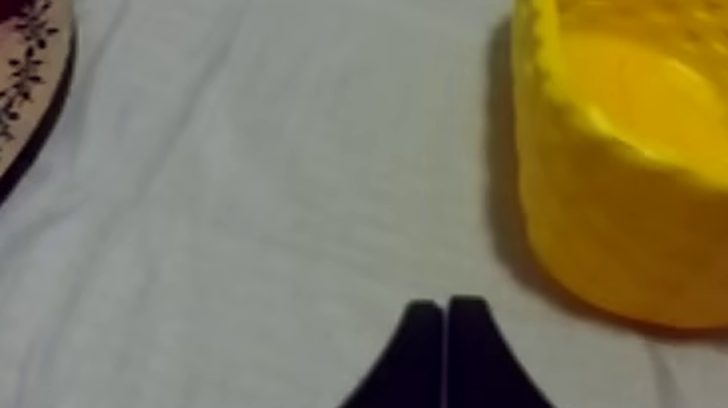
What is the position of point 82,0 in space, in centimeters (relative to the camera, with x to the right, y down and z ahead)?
(-15.3, -10.5, 38.5)

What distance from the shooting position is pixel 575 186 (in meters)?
0.249

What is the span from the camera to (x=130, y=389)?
260 millimetres

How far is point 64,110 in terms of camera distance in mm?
337

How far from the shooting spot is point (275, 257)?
0.303 meters

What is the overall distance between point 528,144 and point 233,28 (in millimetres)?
181

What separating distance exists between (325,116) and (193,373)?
13.9 cm

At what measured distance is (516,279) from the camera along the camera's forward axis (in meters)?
0.308

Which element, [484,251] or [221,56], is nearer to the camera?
[484,251]

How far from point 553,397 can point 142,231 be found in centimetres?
17.1

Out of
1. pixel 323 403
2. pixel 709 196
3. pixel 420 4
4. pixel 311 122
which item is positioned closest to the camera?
pixel 709 196

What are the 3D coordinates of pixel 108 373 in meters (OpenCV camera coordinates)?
(-0.092, 0.061, 0.262)

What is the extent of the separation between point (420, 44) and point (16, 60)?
8.06 inches

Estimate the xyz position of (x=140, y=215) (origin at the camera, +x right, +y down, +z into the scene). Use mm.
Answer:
(-91, 6, 306)

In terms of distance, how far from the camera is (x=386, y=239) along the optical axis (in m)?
0.314

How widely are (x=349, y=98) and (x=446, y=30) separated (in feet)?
0.253

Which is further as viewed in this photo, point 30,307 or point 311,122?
point 311,122

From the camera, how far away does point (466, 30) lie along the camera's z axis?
1.330 feet

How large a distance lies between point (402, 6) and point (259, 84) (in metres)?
0.101

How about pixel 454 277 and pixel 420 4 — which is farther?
pixel 420 4

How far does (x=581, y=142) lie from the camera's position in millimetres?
232

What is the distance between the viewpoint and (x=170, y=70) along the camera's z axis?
0.360 m

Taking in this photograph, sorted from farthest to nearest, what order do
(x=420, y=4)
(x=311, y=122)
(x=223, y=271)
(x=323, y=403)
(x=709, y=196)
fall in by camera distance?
(x=420, y=4), (x=311, y=122), (x=223, y=271), (x=323, y=403), (x=709, y=196)
